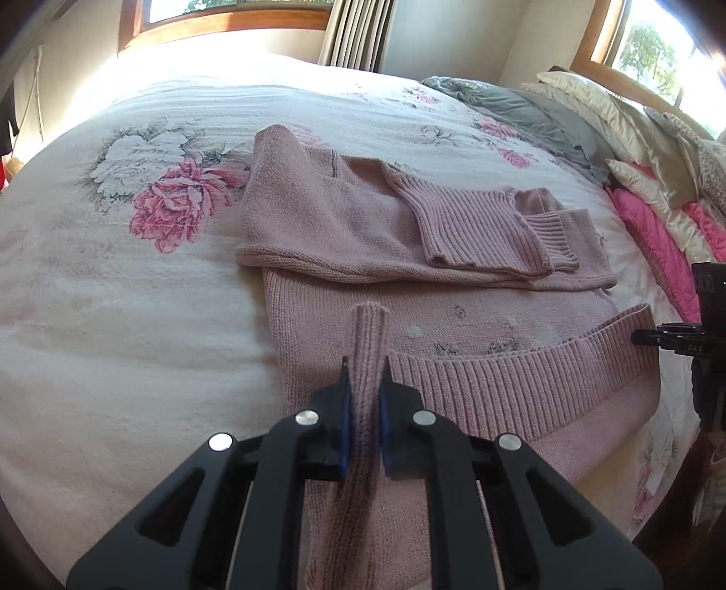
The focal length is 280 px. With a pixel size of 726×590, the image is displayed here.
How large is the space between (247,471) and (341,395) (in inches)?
1.68

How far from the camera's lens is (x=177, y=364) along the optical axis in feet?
0.413

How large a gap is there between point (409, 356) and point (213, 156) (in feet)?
0.910

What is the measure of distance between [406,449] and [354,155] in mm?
353

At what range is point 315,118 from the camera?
36.4 cm

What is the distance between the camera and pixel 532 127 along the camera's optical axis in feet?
2.368

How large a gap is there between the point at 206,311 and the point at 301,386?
2.97 inches

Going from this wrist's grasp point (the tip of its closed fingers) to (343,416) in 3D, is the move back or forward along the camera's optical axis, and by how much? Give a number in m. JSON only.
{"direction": "back", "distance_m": 0.048}

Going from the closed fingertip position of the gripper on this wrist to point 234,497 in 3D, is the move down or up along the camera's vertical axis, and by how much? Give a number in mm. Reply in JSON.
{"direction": "down", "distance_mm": 17}

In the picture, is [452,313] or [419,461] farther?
[452,313]

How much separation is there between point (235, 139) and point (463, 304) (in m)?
0.309

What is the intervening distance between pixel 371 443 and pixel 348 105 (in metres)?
0.559

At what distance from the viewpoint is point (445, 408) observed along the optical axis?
16.4 centimetres

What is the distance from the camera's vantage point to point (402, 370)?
177mm

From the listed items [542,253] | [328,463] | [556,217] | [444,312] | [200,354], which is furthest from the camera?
[556,217]

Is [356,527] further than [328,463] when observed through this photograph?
Yes

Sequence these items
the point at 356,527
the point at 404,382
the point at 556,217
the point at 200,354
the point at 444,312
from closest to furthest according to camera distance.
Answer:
the point at 356,527
the point at 200,354
the point at 404,382
the point at 444,312
the point at 556,217

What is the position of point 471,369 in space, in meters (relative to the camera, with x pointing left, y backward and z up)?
(-0.075, -0.182, -0.050)

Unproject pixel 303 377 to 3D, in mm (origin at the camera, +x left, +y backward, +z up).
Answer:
(34, -145, -43)

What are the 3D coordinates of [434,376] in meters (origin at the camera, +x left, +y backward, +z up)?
(-0.047, -0.178, -0.052)

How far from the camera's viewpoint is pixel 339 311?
7.47 inches

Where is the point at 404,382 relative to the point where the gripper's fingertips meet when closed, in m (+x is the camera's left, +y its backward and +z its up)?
(-0.025, -0.040, -0.019)

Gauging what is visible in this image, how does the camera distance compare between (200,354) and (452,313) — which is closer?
(200,354)

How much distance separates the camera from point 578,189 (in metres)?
0.451

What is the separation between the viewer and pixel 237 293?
6.56 inches

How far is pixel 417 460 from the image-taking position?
6.8cm

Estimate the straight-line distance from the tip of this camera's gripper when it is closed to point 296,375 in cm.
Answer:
4.0
